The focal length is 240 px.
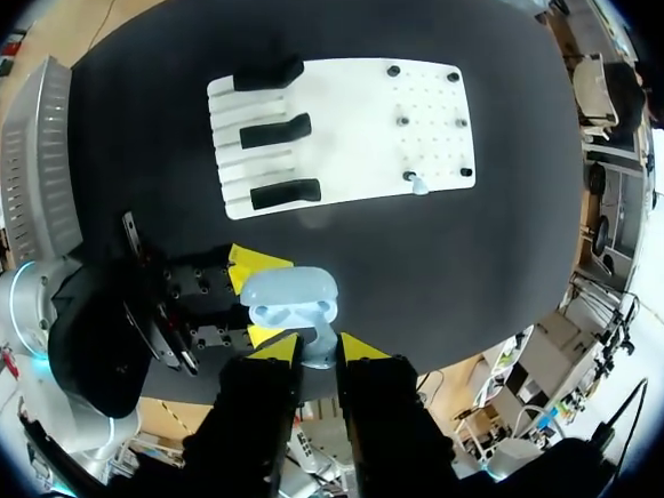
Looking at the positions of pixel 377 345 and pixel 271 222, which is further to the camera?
pixel 377 345

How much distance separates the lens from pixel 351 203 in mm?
259

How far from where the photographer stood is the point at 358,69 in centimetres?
20.2

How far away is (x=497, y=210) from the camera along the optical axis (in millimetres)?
285

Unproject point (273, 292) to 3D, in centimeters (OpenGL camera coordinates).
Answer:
(-2.7, -2.0, -10.8)

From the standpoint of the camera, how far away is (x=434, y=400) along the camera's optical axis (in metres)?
1.475

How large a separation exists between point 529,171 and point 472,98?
154 millimetres

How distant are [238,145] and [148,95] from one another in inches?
5.93

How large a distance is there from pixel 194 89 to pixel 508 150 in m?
0.407

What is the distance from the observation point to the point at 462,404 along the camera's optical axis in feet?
5.305

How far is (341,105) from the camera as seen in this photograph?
21.5cm

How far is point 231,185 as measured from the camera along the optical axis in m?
0.228

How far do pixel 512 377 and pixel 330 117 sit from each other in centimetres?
217.7

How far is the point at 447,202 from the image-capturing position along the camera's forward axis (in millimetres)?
272

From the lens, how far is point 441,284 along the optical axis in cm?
31.3

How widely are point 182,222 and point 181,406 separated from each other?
5.607 ft

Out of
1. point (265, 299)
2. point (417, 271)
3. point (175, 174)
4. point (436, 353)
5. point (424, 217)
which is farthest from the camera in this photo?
point (436, 353)

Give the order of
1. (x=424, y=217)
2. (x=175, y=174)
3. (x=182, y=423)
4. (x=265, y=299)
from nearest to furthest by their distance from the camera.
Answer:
(x=265, y=299)
(x=175, y=174)
(x=424, y=217)
(x=182, y=423)

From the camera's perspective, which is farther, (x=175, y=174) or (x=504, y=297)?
(x=504, y=297)

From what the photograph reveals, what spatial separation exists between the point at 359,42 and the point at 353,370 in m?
0.297

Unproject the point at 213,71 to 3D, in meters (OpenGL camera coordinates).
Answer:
(-0.129, 0.195, -0.186)

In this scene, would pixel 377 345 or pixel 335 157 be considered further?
pixel 377 345

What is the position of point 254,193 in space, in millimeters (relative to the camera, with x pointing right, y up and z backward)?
(-71, 51, -211)
